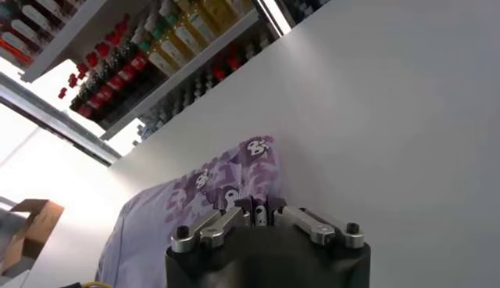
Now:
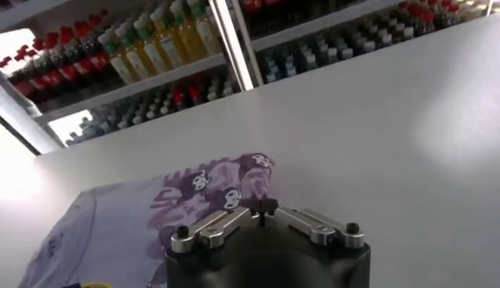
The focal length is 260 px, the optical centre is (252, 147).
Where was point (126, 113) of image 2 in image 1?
[174, 107]
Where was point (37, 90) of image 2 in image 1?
[95, 109]
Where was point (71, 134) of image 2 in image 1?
[133, 143]
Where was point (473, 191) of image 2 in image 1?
out of view
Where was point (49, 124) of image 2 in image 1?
[109, 144]
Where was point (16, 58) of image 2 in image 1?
[70, 86]
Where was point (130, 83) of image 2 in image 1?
[171, 75]
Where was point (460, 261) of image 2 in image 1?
out of view
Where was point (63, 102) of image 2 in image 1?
[119, 115]
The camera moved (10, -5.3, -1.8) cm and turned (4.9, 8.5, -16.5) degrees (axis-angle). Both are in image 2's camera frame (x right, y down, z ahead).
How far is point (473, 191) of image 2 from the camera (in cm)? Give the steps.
In image 1: out of view, so can't triangulate
Depth ~ 21.6 cm
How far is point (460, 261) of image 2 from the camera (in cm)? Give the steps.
In image 1: out of view, so can't triangulate
Depth ~ 18.4 cm
